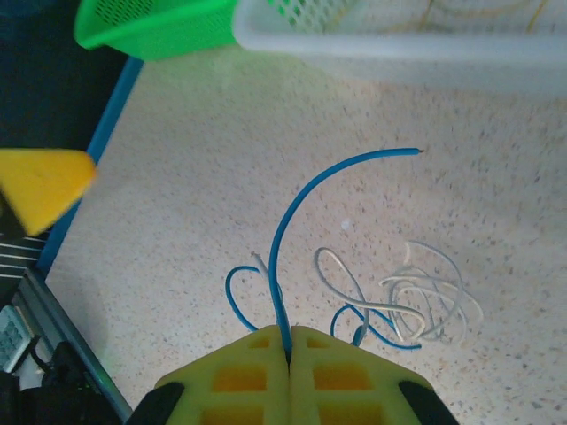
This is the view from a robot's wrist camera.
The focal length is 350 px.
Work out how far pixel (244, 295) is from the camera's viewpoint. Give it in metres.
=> 0.334 m
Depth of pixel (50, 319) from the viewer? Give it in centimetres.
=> 52.6 cm
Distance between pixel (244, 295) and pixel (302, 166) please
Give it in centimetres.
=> 13.6 cm
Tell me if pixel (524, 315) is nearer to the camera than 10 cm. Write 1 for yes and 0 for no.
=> 0
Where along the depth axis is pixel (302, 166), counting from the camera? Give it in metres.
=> 0.335 m
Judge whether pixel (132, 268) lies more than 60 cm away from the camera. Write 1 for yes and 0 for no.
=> 0
